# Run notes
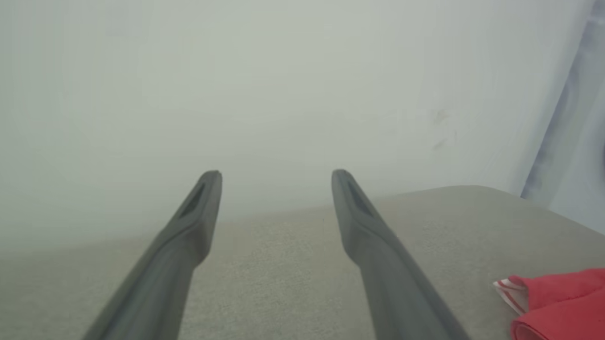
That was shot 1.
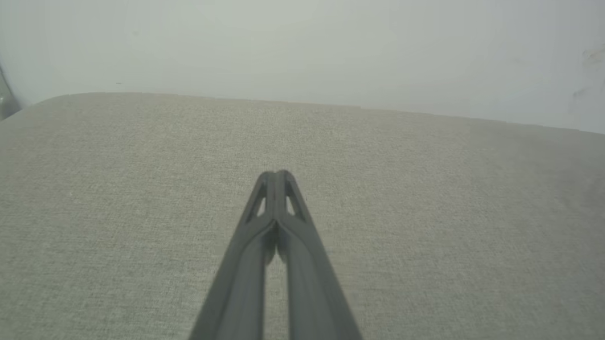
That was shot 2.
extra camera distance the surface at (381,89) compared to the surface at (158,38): 0.093 m
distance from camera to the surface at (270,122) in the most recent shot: 0.385 m
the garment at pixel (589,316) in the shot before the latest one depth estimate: 0.248 m
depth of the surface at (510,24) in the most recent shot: 0.586 m
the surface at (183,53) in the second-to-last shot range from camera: 0.448 m
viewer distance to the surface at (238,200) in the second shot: 0.249 m
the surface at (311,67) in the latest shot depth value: 0.615 m
